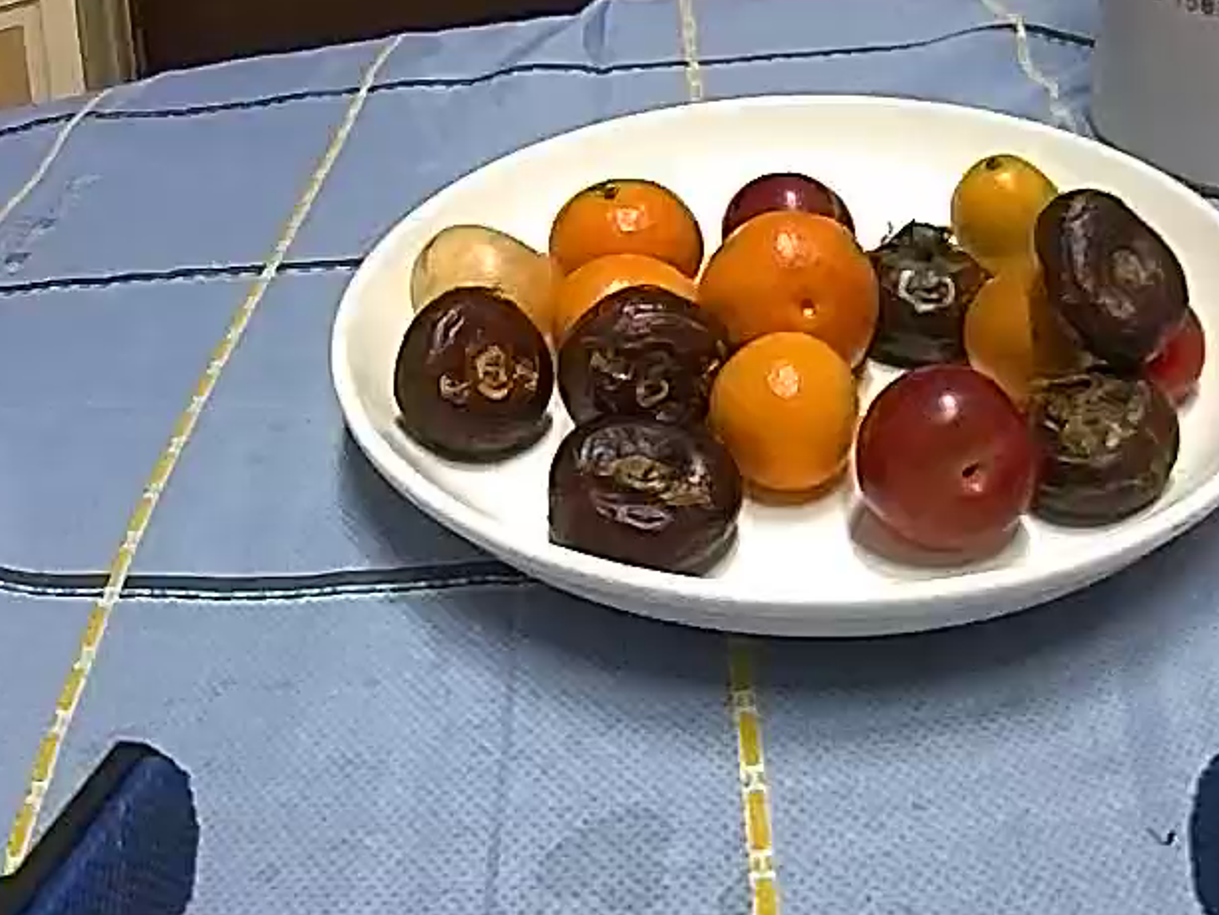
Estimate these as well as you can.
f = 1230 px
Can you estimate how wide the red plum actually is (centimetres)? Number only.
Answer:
4.0
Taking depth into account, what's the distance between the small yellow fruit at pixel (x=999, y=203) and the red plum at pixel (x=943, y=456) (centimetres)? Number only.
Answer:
12.8
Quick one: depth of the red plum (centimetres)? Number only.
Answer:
25.4
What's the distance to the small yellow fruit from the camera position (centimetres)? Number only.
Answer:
35.3
